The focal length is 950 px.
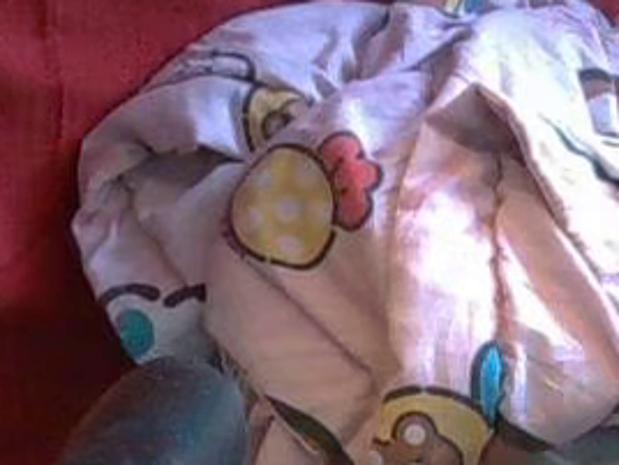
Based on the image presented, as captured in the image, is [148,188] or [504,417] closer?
[504,417]

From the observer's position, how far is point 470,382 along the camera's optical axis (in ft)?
1.304

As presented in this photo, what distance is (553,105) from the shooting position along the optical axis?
0.567 meters

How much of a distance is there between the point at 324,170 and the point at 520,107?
0.338ft

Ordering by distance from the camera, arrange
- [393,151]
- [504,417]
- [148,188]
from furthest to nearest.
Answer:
[148,188] → [393,151] → [504,417]

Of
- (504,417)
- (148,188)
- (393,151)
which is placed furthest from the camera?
(148,188)

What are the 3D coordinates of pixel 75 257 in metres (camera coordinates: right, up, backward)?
(-0.136, -0.017, -0.560)

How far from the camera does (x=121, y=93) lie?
0.552 m

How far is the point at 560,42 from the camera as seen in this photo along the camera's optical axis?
64.1 cm

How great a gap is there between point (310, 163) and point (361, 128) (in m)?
0.032

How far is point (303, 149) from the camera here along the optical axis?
1.604ft

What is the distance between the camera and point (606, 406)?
1.294ft

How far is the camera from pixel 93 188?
0.539m

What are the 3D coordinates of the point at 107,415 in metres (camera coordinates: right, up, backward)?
(-0.019, -0.017, -0.086)

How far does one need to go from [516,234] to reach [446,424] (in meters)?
0.104

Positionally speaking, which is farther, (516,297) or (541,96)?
(541,96)

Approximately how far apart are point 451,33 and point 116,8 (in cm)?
20.7

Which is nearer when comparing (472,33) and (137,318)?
(137,318)

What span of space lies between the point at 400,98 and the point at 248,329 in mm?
155

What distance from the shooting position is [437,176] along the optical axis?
460 mm

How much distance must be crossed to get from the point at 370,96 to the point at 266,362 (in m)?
0.161

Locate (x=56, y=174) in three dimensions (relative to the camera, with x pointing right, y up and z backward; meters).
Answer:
(-0.140, 0.030, -0.541)

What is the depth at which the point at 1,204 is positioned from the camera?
516 mm
